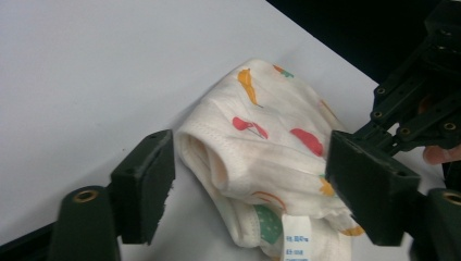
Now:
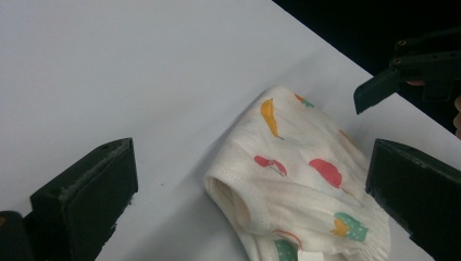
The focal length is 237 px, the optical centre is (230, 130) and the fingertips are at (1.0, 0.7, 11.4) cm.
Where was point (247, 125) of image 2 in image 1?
[224, 88]
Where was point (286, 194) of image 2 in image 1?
[268, 153]
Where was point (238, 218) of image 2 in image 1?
[214, 180]
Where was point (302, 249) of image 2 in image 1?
[287, 213]
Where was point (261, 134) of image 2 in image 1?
[239, 97]
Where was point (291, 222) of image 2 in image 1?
[274, 183]
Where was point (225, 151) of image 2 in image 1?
[201, 109]
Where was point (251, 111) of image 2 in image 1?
[228, 77]
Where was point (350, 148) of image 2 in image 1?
[331, 118]
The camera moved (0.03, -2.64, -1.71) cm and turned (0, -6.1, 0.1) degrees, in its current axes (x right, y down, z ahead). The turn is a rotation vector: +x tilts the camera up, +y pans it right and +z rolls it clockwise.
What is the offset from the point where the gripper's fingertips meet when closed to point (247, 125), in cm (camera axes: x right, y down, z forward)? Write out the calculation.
Match in image 1: (224, 88)
Lens distortion: small
With the camera's turn undone = (224, 88) rotated by (0, 6.1, -0.1) degrees = (249, 88)
Shift in y = 88 - 125 = -37 px
Pixels from centre = 88 - 130 = -42 px
Depth = (focal length * move down - pixels from centre * move ahead) / shift = (237 * (-2.64) - (-42) * (-1.71)) / (-37) = (-625.68 - 71.82) / (-37) = -697.5 / (-37) = 18.9 cm
Right of the camera = (x - centre x) * depth / focal length = (247 - 230) * 18.9 / 237 = 1.4 cm
Down from the camera = (y - centre y) * depth / focal length = (125 - 130) * 18.9 / 237 = -0.4 cm
From the fingertips = (right, down, depth) - fingertips = (1.4, -0.4, 18.9) - (1.0, 0.7, 11.4) = (0.4, -1.1, 7.5) cm
Between the fingers? no
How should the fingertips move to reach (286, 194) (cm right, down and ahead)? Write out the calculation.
Match in image 1: (268, 153)
Lens distortion: small
With the camera's turn undone = (268, 153) rotated by (0, 6.1, -0.1) degrees = (294, 153)
Shift in y = 153 - 194 = -41 px
Pixels from centre = 153 - 130 = 23 px
Depth = (focal length * move down - pixels from centre * move ahead) / shift = (237 * (-2.64) - 23 * (-1.71)) / (-41) = (-625.68 - (-39.33)) / (-41) = -586.35 / (-41) = 14.3 cm
Right of the camera = (x - centre x) * depth / focal length = (286 - 230) * 14.3 / 237 = 3.4 cm
Down from the camera = (y - centre y) * depth / focal length = (194 - 130) * 14.3 / 237 = 3.9 cm
From the fingertips = (right, down, depth) - fingertips = (3.4, 3.9, 14.3) - (1.0, 0.7, 11.4) = (2.4, 3.2, 2.9) cm
Between the fingers? no
